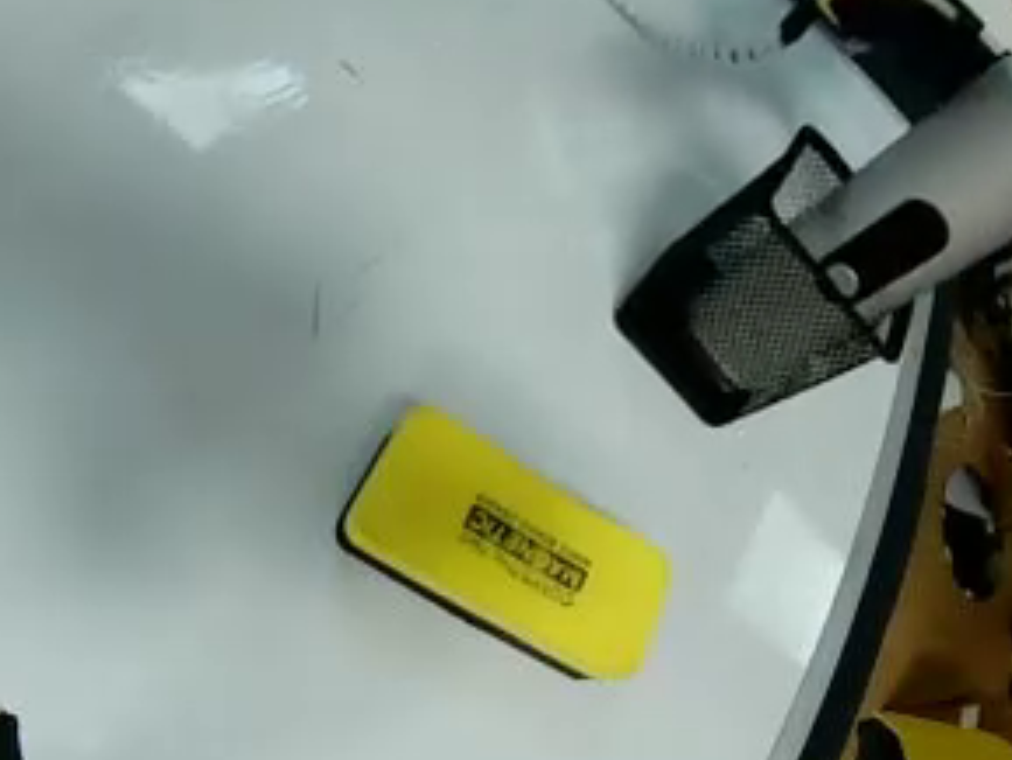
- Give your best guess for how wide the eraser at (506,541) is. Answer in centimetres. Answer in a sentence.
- A grasp on the eraser at (506,541) requires a jaw opening of about 5.1 centimetres.
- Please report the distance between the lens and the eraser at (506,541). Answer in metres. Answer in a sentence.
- The camera is separated from the eraser at (506,541) by 0.223 metres.
